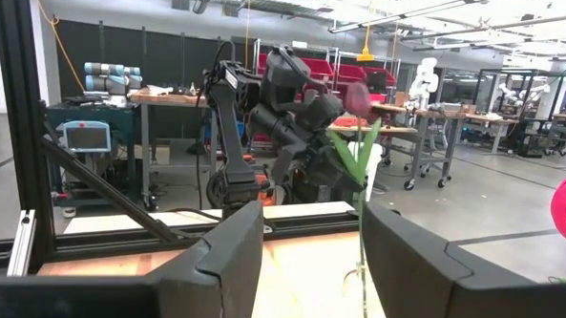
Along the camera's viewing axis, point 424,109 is 3425 millimeters out.
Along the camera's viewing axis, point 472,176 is 4485 millimeters out.
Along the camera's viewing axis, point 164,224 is 628 millimeters out.
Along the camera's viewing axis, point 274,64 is 438 millimeters out.
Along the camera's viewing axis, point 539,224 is 3020 millimeters out.
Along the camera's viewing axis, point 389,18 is 4820 millimeters out.
